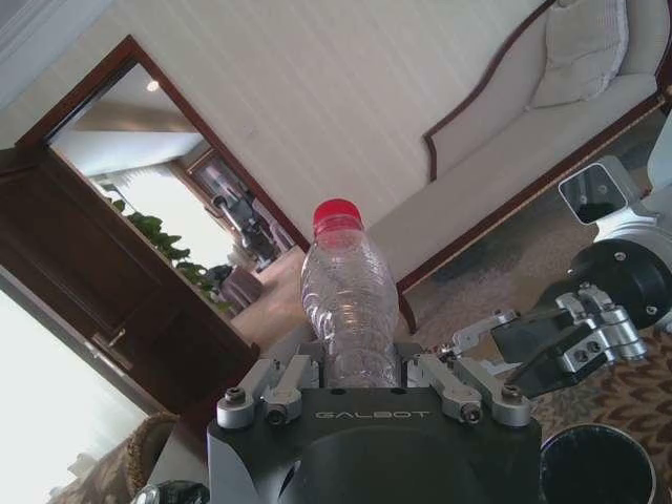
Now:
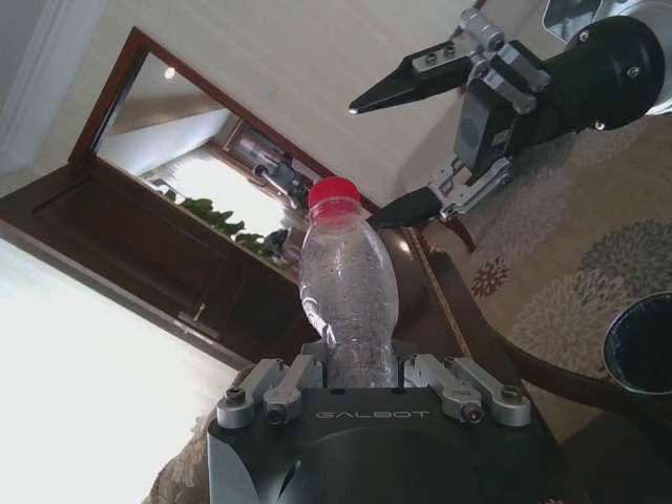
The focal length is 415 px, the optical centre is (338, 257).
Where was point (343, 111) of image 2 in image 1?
[318, 172]
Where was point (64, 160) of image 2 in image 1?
[11, 142]
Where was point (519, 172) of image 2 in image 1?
[469, 267]
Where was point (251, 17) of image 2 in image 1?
[250, 59]
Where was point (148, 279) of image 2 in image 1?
[69, 290]
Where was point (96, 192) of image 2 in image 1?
[36, 184]
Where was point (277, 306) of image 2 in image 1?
[204, 346]
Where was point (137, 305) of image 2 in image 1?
[47, 316]
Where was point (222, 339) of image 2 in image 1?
[134, 372]
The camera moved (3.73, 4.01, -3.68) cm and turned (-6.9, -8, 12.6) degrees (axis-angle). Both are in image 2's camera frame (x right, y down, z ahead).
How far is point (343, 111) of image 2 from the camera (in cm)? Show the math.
Match in image 1: (318, 172)
Lens distortion: small
Without the rotation = (318, 172) rotated by (6.9, 8, -12.6) degrees = (352, 119)
Parallax in x = 352 - 343 = 9 px, too small to triangulate
Estimated depth ~ 248.2 cm
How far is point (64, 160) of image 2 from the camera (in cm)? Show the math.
Match in image 1: (11, 142)
Lens distortion: small
Without the rotation = (11, 142) rotated by (6.9, 8, -12.6) degrees = (68, 165)
Parallax in y = 165 - 160 = 5 px, too small to triangulate
Estimated depth ~ 256.1 cm
